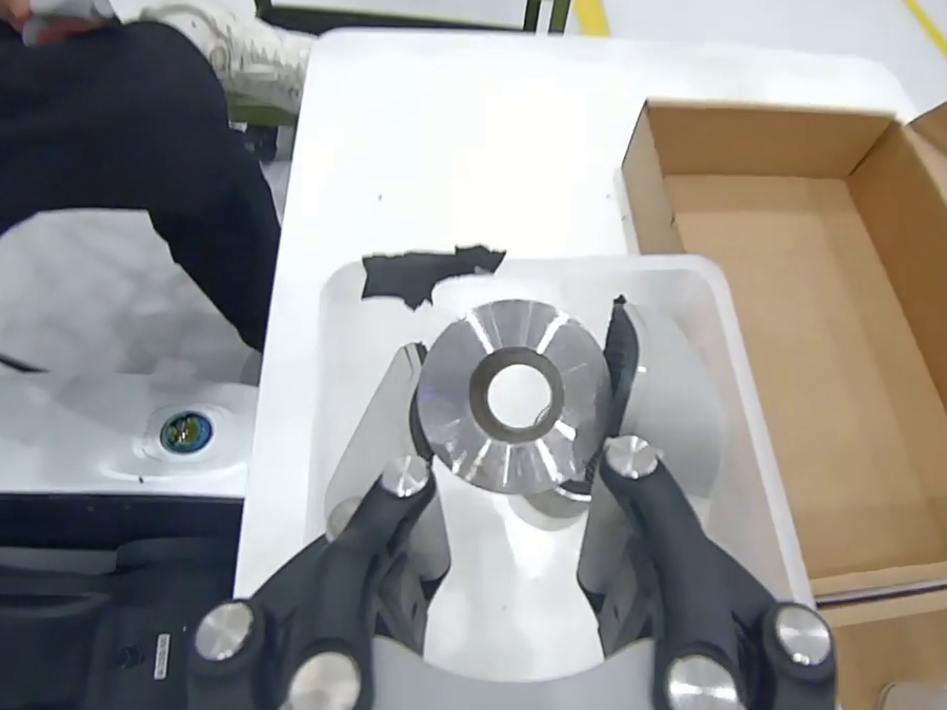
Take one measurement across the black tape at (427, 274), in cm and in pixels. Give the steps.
Actual size ≈ 6.2 cm
Opposite edges: (364, 284), (492, 273)
Size in pixels = √((492 − 364)² + (284 − 273)²) = 128 px
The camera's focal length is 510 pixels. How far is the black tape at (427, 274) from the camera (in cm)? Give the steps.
Distance = focal length × actual size / size in pixels = 510 × 6.2 / 128 = 24.7 cm
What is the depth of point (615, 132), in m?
0.431
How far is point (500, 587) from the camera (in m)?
0.269
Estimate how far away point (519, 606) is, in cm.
26.5
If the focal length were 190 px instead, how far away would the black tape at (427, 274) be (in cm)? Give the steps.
Distance = focal length × actual size / size in pixels = 190 × 6.2 / 128 = 9.2 cm
